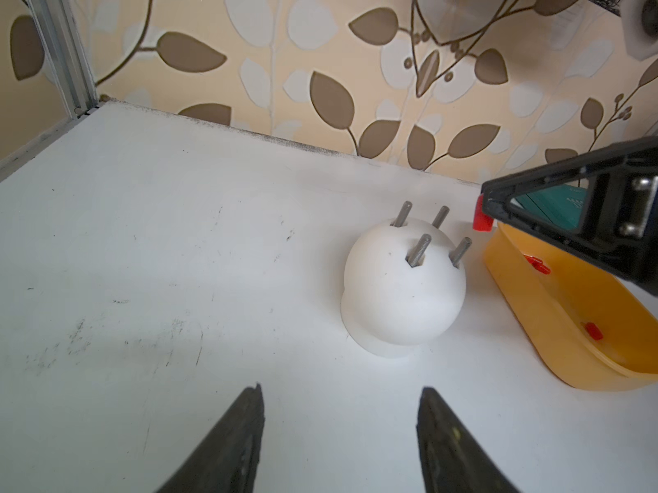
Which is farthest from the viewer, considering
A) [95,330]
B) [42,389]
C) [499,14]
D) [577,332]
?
[499,14]

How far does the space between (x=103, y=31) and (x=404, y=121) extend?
535 millimetres

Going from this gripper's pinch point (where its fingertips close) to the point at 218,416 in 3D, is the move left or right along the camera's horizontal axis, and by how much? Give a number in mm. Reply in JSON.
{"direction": "left", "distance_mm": 89}

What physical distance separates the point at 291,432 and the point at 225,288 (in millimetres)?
143

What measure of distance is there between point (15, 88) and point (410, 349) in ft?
1.96

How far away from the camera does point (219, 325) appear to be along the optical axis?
0.863 ft

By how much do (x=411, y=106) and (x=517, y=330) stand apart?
43.2 cm

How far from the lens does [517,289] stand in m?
0.36

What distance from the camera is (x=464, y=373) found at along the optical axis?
29.0 cm

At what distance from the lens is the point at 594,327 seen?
15.03 inches

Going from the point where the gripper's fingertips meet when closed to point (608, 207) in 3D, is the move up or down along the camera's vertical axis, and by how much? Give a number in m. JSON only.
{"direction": "up", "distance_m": 0.070}

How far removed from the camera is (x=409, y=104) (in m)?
0.55

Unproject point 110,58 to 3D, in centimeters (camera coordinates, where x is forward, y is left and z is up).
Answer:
(47.1, 36.1, 29.3)

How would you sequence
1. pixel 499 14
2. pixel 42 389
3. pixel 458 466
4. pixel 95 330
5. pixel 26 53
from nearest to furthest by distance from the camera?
pixel 458 466 < pixel 42 389 < pixel 95 330 < pixel 26 53 < pixel 499 14

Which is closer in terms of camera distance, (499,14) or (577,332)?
(577,332)

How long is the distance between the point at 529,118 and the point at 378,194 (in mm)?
399

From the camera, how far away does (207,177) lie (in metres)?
0.41

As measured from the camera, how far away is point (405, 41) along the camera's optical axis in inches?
19.14

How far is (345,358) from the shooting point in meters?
0.27

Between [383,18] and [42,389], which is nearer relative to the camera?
[42,389]

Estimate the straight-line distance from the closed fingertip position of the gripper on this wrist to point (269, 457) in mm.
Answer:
152

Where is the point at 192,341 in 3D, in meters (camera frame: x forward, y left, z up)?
(0.248, 0.120, -0.078)

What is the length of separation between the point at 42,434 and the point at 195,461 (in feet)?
0.68

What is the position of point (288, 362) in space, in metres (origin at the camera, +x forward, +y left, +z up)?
(0.255, 0.036, -0.100)

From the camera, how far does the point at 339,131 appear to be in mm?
580

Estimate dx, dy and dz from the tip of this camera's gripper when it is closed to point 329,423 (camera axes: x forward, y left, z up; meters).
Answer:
(0.133, 0.004, -0.087)

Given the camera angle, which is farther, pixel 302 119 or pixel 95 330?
pixel 302 119
